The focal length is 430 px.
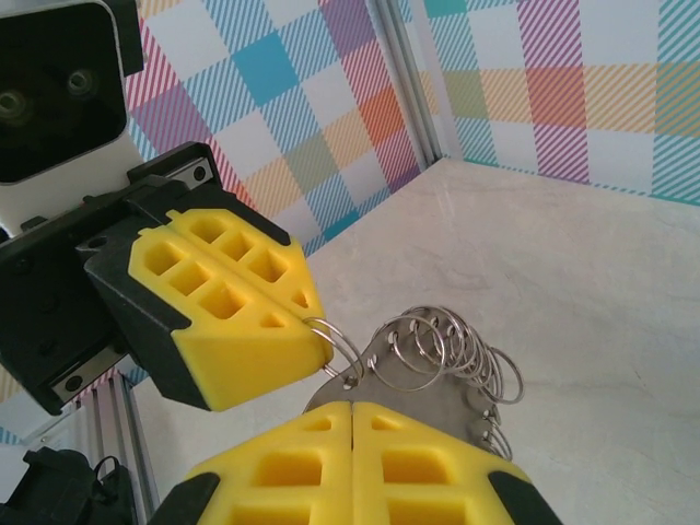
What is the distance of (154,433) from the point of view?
583mm

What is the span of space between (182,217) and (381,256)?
0.563 m

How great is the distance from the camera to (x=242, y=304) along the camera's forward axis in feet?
0.404

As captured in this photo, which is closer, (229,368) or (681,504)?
(229,368)

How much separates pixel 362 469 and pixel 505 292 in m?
0.507

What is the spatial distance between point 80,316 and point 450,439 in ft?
0.414

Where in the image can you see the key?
[328, 396]

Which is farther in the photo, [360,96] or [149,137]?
[360,96]

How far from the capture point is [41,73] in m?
0.102

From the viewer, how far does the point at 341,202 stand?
2.803 feet

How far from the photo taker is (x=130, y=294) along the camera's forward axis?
4.50 inches

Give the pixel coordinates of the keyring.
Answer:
(441,350)

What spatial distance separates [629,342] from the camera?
16.55 inches

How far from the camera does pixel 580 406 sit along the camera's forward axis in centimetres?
39.2

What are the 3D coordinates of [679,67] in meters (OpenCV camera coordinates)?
(0.368, -0.216, 0.469)

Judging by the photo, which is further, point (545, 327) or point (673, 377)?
point (545, 327)

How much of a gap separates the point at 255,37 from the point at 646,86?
0.544 metres

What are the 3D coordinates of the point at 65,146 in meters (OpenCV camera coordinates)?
(-0.078, -0.033, 0.119)

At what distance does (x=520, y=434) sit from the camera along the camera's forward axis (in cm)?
39.4
